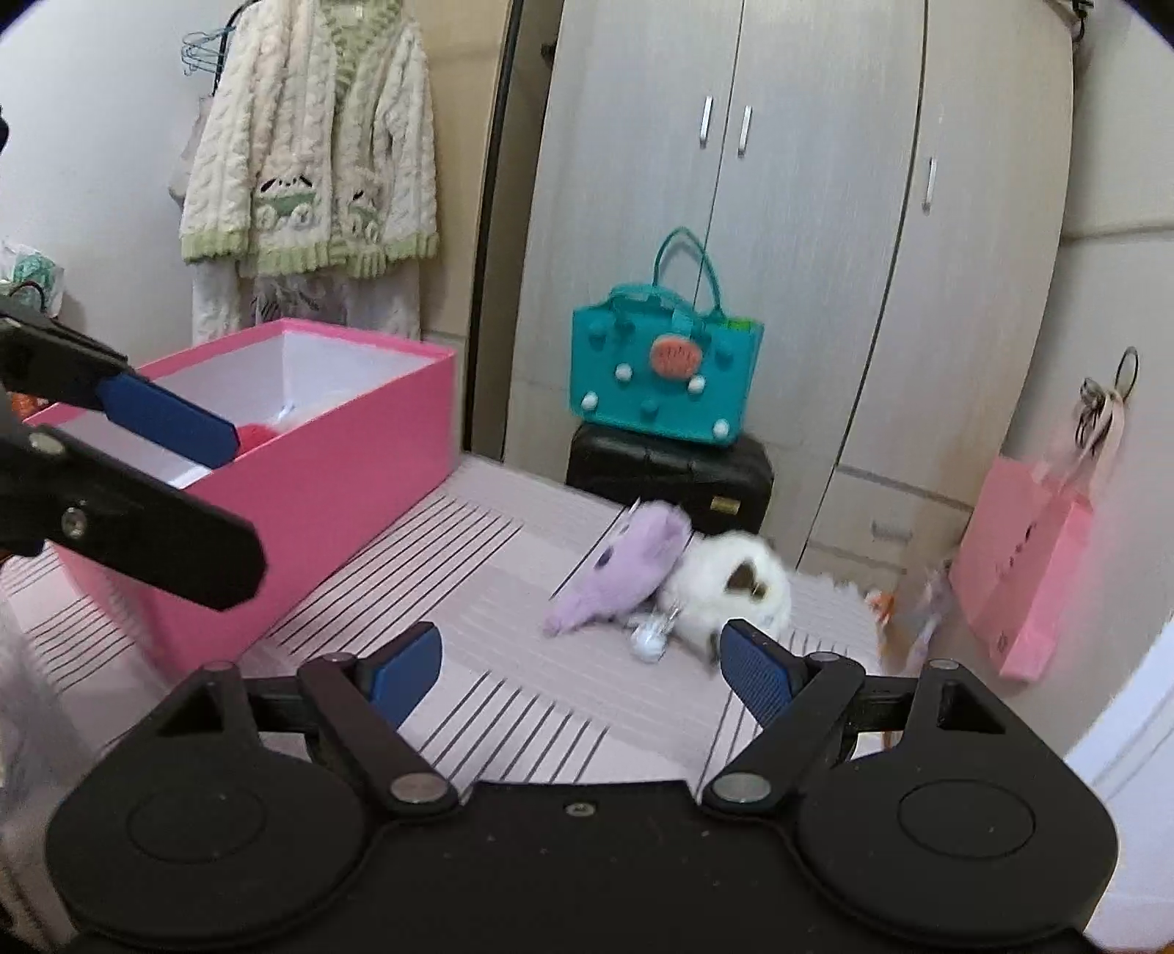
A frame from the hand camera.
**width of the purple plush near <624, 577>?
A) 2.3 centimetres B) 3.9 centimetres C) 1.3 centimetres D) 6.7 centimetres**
B

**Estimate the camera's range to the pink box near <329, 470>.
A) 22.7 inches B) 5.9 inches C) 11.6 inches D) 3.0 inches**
C

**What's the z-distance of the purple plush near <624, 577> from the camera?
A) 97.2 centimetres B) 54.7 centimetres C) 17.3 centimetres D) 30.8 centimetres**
D

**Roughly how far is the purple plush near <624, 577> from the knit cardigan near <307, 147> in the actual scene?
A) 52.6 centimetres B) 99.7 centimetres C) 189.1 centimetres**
B

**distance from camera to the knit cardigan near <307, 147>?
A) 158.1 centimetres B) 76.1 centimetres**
B

